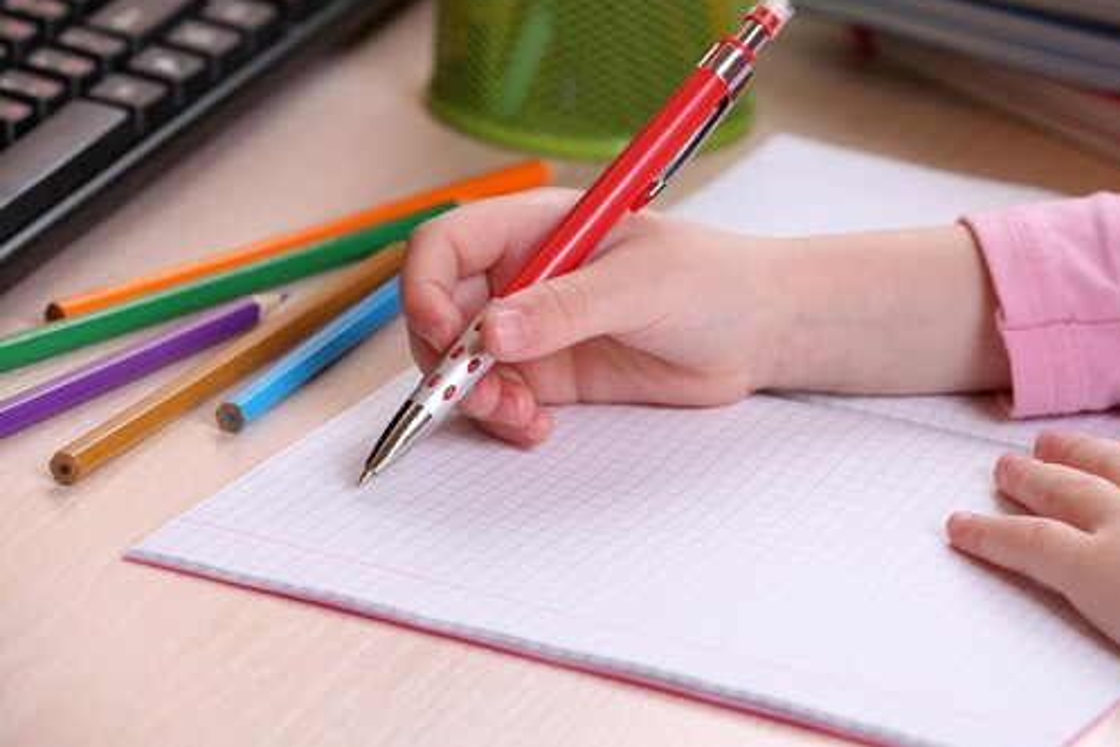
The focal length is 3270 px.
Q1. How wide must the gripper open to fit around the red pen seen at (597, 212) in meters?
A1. about 0.010 metres

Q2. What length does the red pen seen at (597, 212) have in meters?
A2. about 0.153 metres

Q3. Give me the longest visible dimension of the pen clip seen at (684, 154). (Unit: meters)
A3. about 0.037 metres

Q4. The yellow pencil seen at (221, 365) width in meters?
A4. about 0.006 metres

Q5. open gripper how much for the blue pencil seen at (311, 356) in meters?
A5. about 0.008 metres

